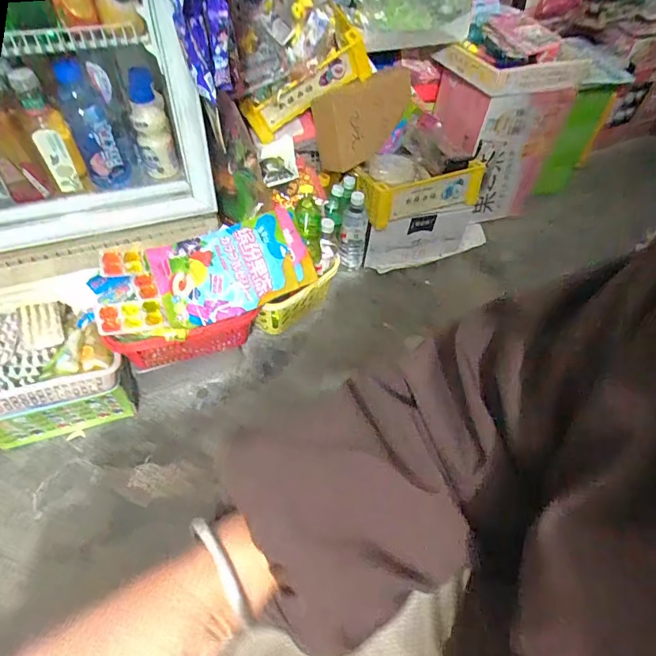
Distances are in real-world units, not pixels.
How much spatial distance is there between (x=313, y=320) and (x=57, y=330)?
0.518m

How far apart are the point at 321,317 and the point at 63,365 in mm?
534

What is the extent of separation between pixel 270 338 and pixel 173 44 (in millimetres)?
604

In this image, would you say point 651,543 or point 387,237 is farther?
point 387,237

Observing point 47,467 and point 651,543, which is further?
point 47,467

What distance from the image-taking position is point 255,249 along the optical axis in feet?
2.713

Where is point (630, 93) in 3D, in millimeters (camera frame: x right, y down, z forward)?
(876, -679, 1328)

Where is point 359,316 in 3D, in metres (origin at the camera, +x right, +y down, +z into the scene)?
(0.075, -0.027, 1.096)

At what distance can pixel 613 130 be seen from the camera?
1410 millimetres

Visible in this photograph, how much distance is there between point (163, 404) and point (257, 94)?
2.144ft

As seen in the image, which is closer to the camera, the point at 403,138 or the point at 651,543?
the point at 651,543

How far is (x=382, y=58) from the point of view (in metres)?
1.112

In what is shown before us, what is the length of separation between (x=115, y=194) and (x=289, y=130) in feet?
1.315

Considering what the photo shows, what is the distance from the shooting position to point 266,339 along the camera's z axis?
105.1 cm

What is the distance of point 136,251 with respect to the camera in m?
0.820

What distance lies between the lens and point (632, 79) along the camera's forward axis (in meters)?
1.274

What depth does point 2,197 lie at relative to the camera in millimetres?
811

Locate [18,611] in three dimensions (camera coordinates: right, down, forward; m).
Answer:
(-0.485, 0.444, 0.718)

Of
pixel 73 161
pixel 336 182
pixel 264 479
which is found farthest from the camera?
pixel 336 182

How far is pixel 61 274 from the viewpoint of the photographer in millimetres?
809

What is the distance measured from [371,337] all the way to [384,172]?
38.1 cm

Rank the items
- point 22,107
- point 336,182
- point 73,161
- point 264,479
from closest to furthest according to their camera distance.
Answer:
point 22,107 < point 73,161 < point 264,479 < point 336,182

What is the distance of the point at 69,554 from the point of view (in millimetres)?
769
